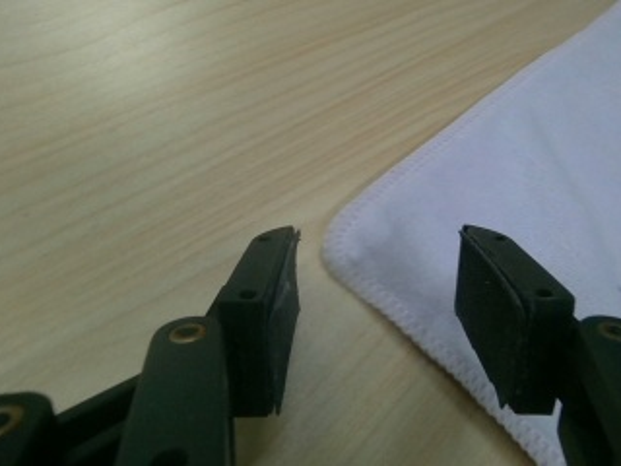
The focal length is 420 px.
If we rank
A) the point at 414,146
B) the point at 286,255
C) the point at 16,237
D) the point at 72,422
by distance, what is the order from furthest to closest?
1. the point at 414,146
2. the point at 16,237
3. the point at 286,255
4. the point at 72,422

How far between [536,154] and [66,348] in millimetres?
178

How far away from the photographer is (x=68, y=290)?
0.378 feet

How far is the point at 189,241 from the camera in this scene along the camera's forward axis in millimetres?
126

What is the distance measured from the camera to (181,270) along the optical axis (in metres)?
0.121

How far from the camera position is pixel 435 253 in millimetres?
128

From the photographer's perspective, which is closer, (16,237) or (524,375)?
(524,375)

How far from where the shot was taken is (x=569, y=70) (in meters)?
0.200

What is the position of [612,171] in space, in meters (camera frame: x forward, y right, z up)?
(0.175, 0.132, 0.027)

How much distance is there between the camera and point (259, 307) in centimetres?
7.3

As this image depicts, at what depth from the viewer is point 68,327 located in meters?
0.111

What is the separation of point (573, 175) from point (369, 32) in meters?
0.108

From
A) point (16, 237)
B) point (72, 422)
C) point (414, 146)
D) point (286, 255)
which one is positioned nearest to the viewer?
point (72, 422)

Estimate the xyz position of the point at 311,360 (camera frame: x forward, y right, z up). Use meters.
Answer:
(0.116, 0.000, -0.035)

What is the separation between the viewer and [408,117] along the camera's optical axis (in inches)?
6.43

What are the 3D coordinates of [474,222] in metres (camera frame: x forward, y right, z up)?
(0.144, 0.058, 0.004)

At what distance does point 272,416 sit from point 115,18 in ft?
0.513

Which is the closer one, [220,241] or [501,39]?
[220,241]

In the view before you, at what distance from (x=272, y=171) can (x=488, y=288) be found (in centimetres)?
8.3

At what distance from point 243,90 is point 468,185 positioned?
91 millimetres

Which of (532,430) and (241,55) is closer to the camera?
(532,430)

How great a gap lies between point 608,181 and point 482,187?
64 millimetres

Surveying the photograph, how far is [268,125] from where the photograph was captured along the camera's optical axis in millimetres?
151
